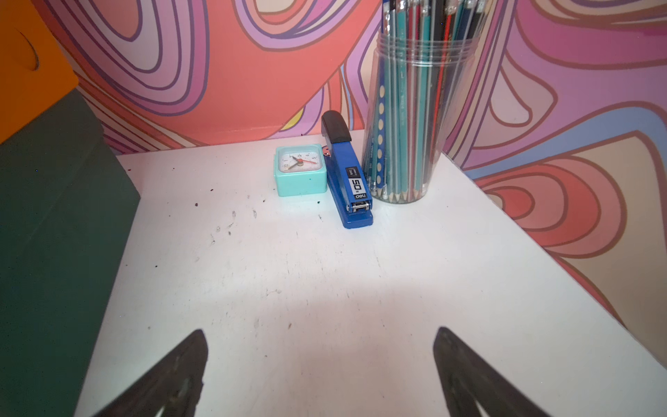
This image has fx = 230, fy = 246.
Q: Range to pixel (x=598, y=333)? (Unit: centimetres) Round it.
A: It's about 18 centimetres away.
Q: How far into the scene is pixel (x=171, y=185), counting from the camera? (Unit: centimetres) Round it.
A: The camera is 30 centimetres from pixel (x=171, y=185).
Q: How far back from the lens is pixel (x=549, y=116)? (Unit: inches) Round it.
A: Somewhere near 10 inches.
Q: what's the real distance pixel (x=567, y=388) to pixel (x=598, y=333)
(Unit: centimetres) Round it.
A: Just about 6 centimetres.
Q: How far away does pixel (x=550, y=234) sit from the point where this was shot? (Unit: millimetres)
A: Depth: 262 millimetres.
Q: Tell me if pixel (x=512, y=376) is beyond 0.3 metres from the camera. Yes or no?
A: no
